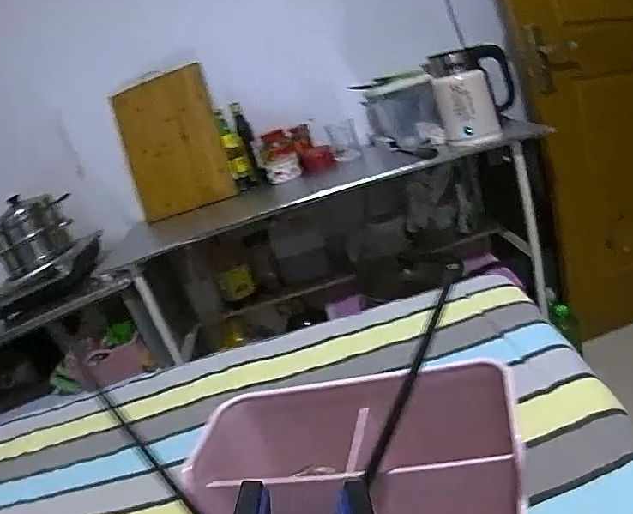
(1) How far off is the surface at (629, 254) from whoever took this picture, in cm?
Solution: Close to 145.4 cm.
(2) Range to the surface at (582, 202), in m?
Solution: 1.384 m.
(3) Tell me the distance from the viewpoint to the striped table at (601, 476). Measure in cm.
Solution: The camera is 28.7 cm from the striped table at (601, 476).
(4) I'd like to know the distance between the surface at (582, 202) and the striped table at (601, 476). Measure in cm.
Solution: Around 127.7 cm.
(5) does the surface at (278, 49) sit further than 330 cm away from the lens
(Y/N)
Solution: N
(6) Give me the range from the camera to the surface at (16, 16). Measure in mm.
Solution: 1422 mm.
